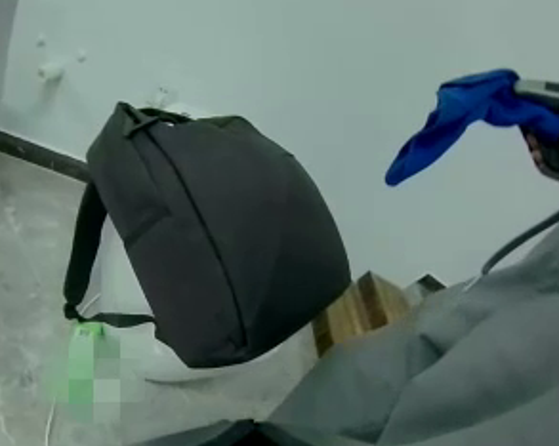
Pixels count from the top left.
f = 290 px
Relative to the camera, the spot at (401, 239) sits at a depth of 139.9cm.
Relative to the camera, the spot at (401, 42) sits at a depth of 84.7cm.
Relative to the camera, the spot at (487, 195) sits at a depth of 126.6cm.
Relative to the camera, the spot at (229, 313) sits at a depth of 27.5cm.
